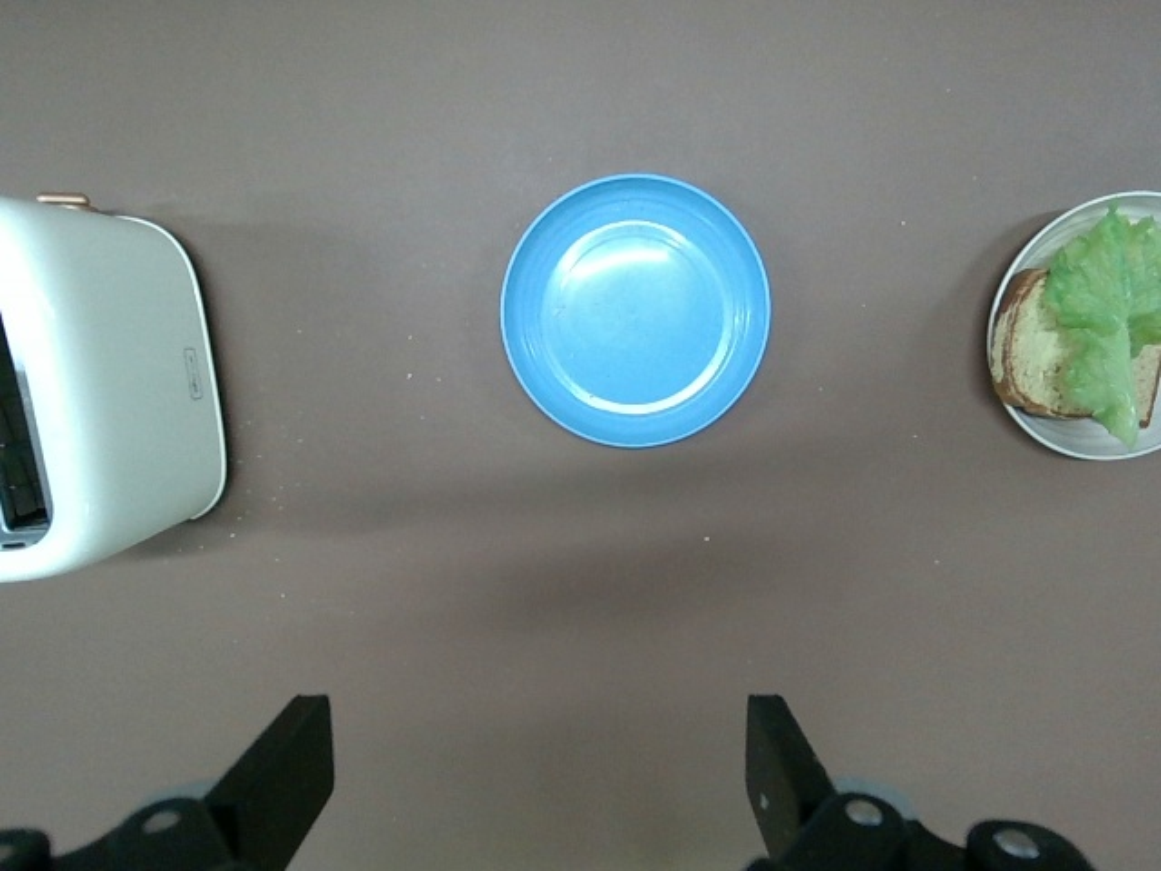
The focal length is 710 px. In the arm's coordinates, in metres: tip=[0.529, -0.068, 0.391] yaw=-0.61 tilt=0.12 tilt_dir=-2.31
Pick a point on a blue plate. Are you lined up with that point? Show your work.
Blue plate: at (635, 303)
Where the gripper would land: (579, 421)
Gap right in the picture ≈ 0.044 m
Gap up in the picture ≈ 0.087 m
Picture right, in the arm's axes = (cos(yaw), sin(yaw)) = (cos(-0.61), sin(-0.61)) = (0.820, -0.573)
Picture up, in the arm's axes = (-sin(yaw), cos(yaw)) = (0.573, 0.820)
Move = gap right × picture right + gap up × picture up = 0.044 × (0.820, -0.573) + 0.087 × (0.573, 0.820) = (0.086, 0.046) m
New position = tip + move = (0.529, -0.068) + (0.086, 0.046) = (0.615, -0.022) m
Distance to move = √(0.086² + 0.046²) = 0.098 m
Lined up (within 0.02 m)? 0.098 ≥ 0.02, so no
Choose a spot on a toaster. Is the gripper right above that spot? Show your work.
Toaster: at (111, 407)
Where the gripper would land: (579, 421)
Gap right in the picture ≈ -0.277 m
Gap up in the picture ≈ 0.036 m
Picture right, in the arm's axes = (cos(yaw), sin(yaw)) = (cos(-0.61), sin(-0.61)) = (0.820, -0.573)
Picture up, in the arm's axes = (-sin(yaw), cos(yaw)) = (0.573, 0.820)
Move = gap right × picture right + gap up × picture up = -0.277 × (0.820, -0.573) + 0.036 × (0.573, 0.820) = (-0.207, 0.188) m
New position = tip + move = (0.529, -0.068) + (-0.207, 0.188) = (0.322, 0.120) m
Distance to move = √((-0.207)² + 0.188²) = 0.280 m
Lined up (within 0.02 m)? 0.280 ≥ 0.02, so no
